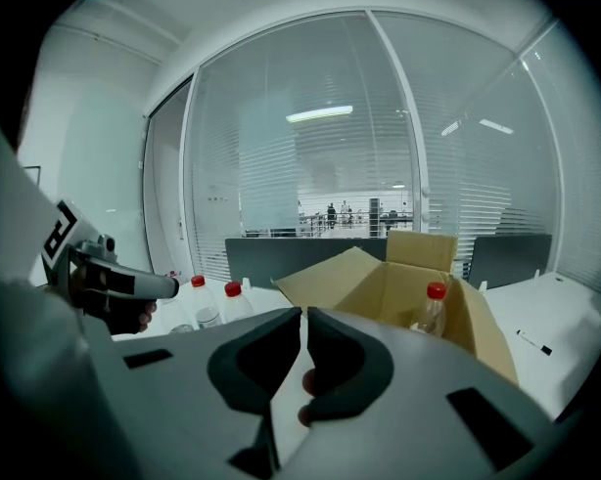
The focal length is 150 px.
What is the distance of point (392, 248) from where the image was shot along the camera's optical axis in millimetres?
355

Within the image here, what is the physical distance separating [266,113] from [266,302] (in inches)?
34.43

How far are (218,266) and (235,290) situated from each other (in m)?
0.694

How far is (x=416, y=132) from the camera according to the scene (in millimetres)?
387

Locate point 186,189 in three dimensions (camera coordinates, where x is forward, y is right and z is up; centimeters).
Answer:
(78.6, -73.8, 32.2)

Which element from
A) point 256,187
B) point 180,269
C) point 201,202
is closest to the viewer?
point 256,187

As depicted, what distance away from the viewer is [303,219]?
0.651 metres

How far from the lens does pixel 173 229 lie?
1622 millimetres

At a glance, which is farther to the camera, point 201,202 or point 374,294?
point 201,202

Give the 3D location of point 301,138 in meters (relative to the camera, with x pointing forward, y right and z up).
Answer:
(0.567, 0.005, 0.447)

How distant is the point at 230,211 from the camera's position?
752 mm

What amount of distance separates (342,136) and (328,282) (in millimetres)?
573

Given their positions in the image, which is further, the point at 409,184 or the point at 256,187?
the point at 256,187

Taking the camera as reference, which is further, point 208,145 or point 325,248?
point 208,145

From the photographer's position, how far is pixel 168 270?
152.0 centimetres

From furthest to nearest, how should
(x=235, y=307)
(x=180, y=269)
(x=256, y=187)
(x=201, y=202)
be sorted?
1. (x=180, y=269)
2. (x=201, y=202)
3. (x=256, y=187)
4. (x=235, y=307)

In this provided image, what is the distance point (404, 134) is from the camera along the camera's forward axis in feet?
1.409

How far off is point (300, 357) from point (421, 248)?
408mm

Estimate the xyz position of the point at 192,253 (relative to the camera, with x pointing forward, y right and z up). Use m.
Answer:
(0.851, -0.713, -0.095)

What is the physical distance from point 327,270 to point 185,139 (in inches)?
46.42

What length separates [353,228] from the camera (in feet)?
1.942

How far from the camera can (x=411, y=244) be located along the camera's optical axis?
1.044 feet

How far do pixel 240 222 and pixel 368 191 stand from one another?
635 mm
